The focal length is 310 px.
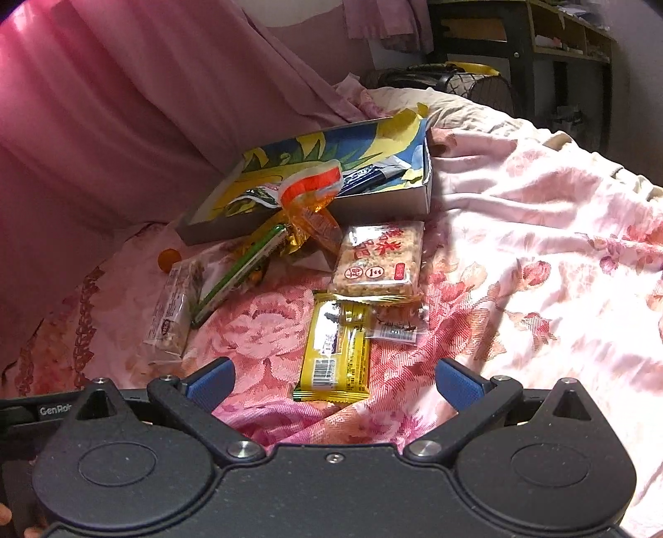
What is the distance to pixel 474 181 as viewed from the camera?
1.177 ft

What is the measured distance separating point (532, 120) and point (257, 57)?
0.684 metres

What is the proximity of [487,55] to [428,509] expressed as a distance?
0.943 metres

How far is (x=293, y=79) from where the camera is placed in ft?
1.722

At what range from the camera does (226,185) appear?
0.530 metres

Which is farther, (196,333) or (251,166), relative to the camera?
(251,166)

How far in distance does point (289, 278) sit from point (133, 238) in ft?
1.257

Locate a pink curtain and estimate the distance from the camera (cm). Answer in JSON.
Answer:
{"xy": [124, 104], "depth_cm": 43.7}

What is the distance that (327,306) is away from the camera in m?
0.282

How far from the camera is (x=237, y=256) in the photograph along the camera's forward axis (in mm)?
362

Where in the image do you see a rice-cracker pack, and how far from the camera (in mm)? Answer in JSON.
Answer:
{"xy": [379, 261], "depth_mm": 280}

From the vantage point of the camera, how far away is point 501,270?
0.249 m

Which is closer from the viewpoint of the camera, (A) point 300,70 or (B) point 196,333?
(B) point 196,333

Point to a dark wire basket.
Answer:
[456, 83]

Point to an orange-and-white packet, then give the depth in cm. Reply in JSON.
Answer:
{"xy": [311, 186], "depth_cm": 28.0}

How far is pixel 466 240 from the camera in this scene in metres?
0.308

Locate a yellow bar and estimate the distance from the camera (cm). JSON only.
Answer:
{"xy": [338, 352], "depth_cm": 24.5}

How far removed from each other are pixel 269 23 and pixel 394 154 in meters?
0.505

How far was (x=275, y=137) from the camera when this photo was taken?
1.998ft

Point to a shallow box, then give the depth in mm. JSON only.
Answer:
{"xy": [373, 203], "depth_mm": 316}

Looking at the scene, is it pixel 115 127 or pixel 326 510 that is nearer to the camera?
pixel 326 510

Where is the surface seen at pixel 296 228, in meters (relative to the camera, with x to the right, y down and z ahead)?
(-0.039, -0.059, 0.313)

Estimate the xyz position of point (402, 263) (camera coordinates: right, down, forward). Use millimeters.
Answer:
(59, -19, 264)
